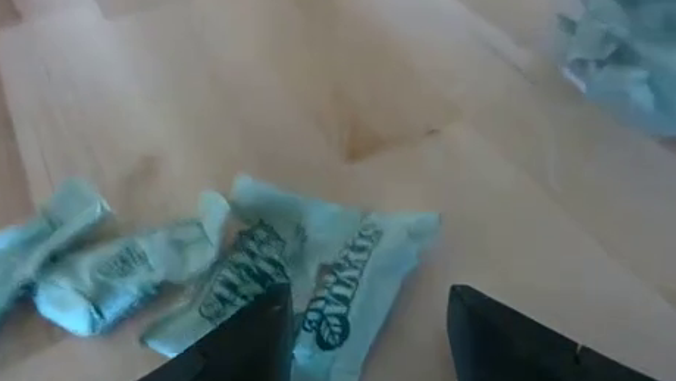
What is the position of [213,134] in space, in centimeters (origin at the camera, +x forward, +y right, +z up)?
(15.7, -4.1, 1.8)

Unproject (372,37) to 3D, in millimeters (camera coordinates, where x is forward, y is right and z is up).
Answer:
(193, 13, 60)

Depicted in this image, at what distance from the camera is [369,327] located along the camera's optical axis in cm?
10.3

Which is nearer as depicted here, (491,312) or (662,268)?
(491,312)

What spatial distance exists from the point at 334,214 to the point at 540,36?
0.127 meters

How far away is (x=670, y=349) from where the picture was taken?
0.359 feet

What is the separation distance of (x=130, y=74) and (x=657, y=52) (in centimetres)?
17.6

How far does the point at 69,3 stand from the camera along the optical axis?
8.32 inches

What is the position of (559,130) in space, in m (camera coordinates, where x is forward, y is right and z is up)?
(0.158, 0.072, 0.020)

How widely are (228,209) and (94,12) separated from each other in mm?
139

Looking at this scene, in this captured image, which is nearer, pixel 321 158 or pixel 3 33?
pixel 321 158

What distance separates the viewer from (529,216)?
5.31 inches

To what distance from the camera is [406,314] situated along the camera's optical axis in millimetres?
115

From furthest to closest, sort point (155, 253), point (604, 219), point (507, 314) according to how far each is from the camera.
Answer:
point (604, 219) > point (155, 253) > point (507, 314)

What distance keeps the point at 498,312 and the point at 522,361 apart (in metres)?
0.017

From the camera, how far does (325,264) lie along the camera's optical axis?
0.376ft

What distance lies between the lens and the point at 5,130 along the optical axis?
6.22 inches

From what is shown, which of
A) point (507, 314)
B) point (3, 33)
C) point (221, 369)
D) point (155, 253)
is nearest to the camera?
point (221, 369)

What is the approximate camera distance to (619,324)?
0.373ft

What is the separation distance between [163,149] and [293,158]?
4.2 centimetres

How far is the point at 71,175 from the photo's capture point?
0.145 m

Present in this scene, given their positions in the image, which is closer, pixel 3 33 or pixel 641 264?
pixel 641 264

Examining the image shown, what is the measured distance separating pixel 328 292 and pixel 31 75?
14.7cm
